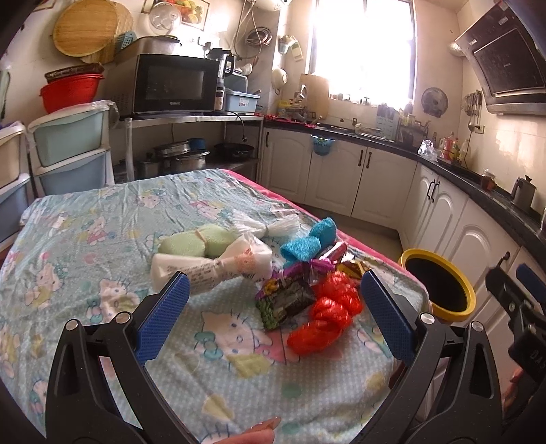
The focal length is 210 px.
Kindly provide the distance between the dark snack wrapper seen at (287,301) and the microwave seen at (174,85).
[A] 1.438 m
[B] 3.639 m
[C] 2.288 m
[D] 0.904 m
D
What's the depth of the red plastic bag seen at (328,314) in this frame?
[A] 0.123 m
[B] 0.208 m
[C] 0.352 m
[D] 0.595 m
B
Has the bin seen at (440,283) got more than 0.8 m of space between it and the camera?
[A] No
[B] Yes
A
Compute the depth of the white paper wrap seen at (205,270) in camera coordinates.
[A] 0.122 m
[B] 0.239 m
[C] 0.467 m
B
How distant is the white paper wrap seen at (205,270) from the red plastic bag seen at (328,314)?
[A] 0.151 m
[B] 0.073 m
A
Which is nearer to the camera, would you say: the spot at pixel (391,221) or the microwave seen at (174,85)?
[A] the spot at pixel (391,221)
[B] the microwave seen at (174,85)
B
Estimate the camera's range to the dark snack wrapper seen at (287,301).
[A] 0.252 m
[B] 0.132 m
A
